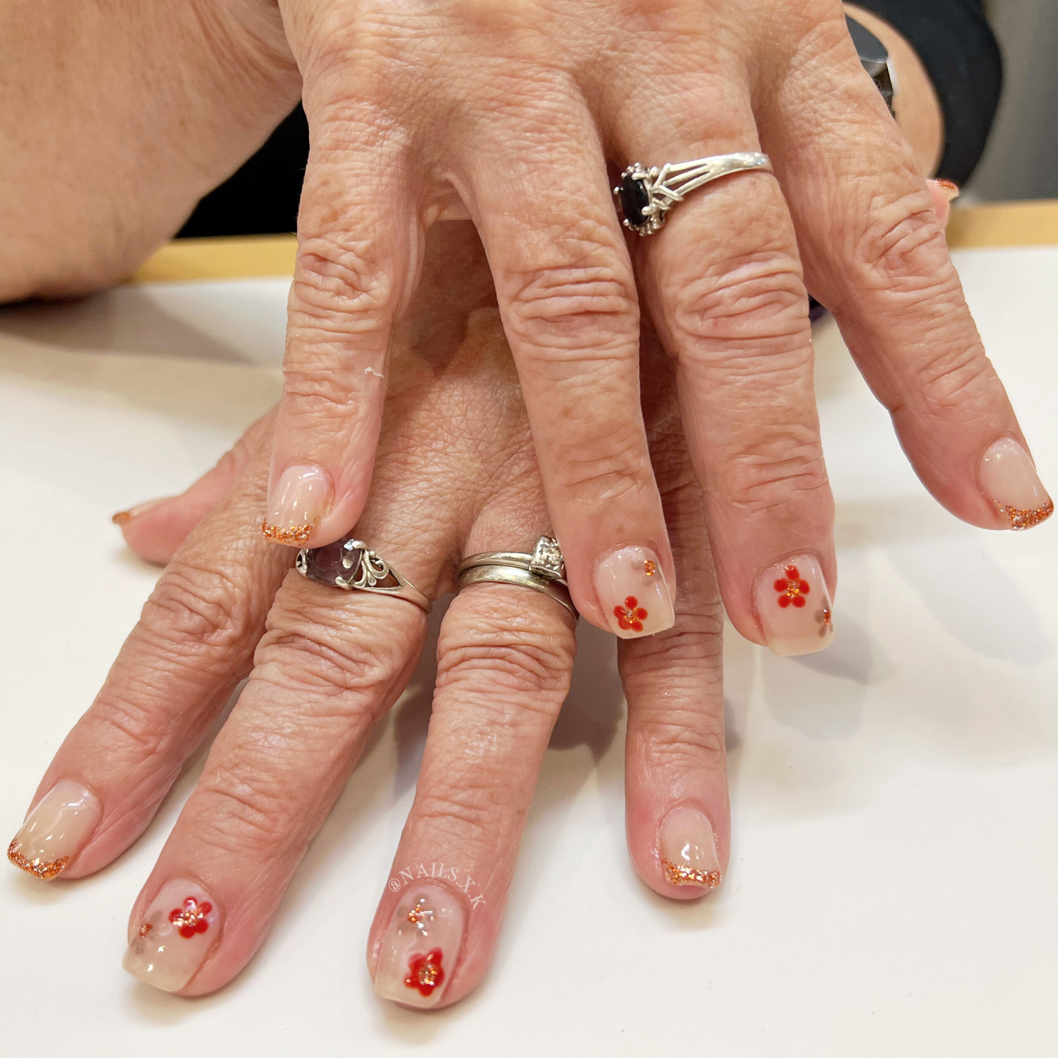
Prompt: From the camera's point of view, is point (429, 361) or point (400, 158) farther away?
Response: point (429, 361)

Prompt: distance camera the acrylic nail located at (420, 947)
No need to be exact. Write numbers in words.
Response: eighteen centimetres

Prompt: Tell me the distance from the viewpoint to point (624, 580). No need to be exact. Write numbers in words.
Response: nineteen centimetres

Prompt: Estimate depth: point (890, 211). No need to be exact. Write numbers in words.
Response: twenty centimetres

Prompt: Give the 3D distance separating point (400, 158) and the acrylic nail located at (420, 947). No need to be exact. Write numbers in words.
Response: ten centimetres

